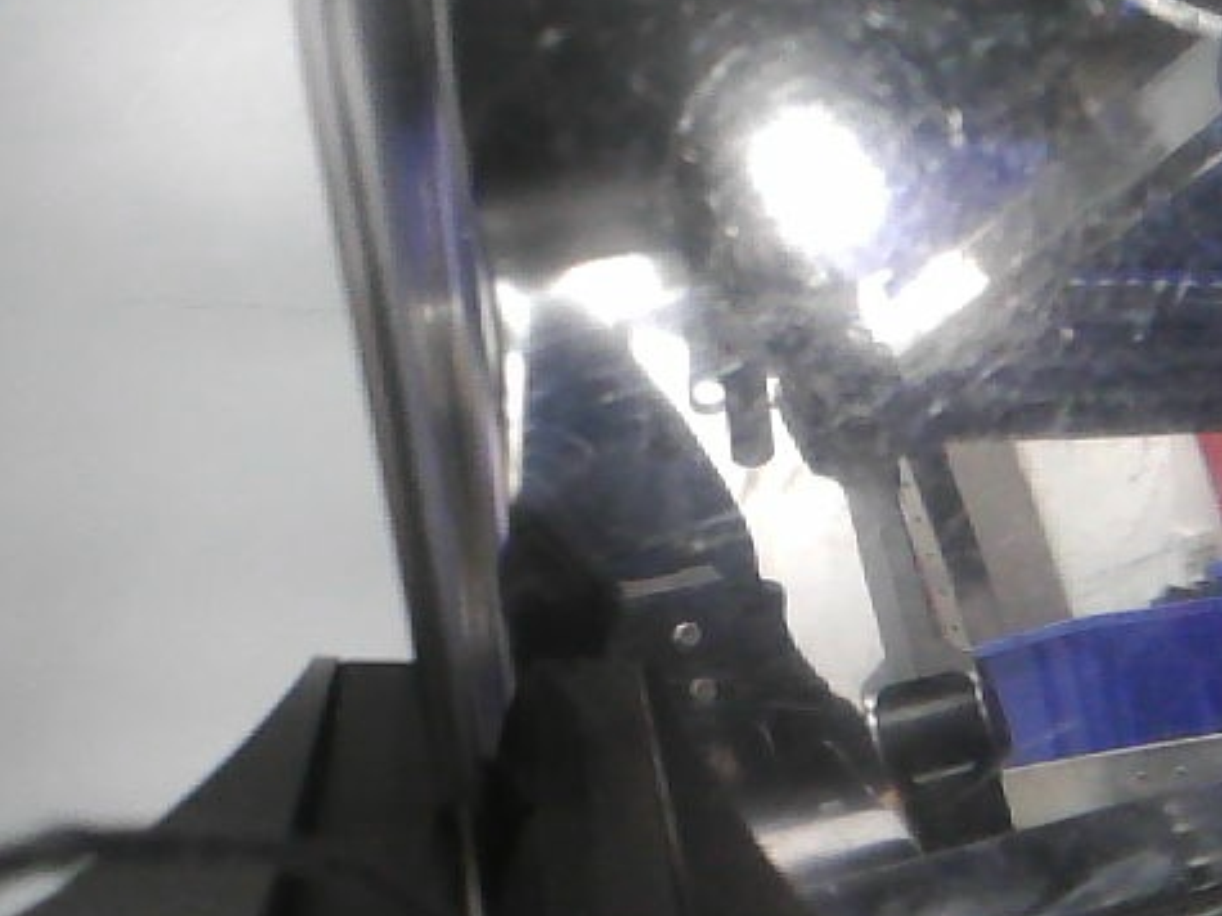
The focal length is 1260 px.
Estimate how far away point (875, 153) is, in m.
0.239
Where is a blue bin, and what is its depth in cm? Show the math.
Position in the image: (1148, 675)
Edge pixels: (1102, 617), (1124, 744)
Size in the image = √((1124 − 1102)² + (744 − 617)²) = 129 px
True size ≈ 2.5 cm
Distance = focal length × true size / size in the image = 1260 × 2.5 / 129 = 24.4 cm
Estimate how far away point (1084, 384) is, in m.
0.247
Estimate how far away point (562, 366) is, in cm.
22.5
